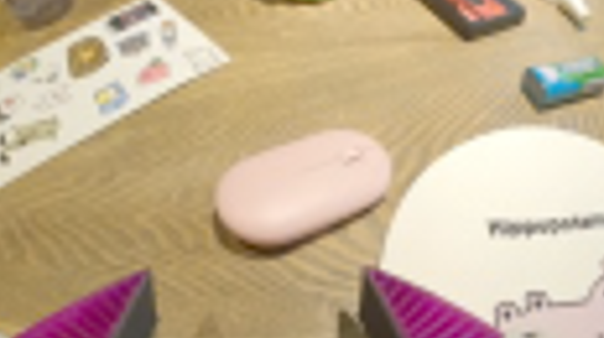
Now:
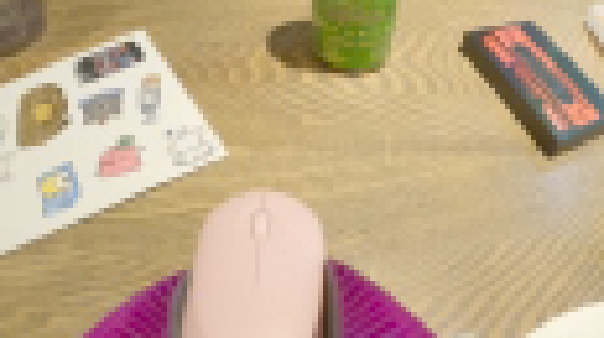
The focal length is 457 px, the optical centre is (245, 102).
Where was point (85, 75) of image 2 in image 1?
[116, 27]
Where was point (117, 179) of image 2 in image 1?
[154, 84]
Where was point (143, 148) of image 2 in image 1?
[169, 63]
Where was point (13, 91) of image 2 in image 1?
[58, 46]
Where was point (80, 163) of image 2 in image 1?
[125, 80]
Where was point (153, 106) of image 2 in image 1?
[172, 38]
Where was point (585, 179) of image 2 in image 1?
[499, 53]
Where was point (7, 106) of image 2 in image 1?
[57, 56]
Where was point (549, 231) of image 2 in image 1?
[469, 85]
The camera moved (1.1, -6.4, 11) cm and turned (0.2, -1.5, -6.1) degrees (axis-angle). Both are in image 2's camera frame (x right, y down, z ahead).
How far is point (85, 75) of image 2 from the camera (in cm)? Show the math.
In image 1: (116, 27)
Lens distortion: too large to triangulate
Estimated depth: about 32.2 cm
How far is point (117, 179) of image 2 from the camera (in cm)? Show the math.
In image 1: (154, 84)
Lens distortion: small
With the camera's turn undone = (154, 84) rotated by (-0.2, 1.5, 6.1) degrees = (169, 77)
Disparity in y = 77 - 179 = -102 px
Pixels from centre = 77 - 102 = -25 px
Depth = (focal length * move down - pixels from centre * move ahead) / disparity = (457 * (-6.4) - (-25) * 11) / (-102) = (-2924.8 - (-275)) / (-102) = -2649.8 / (-102) = 26.0 cm
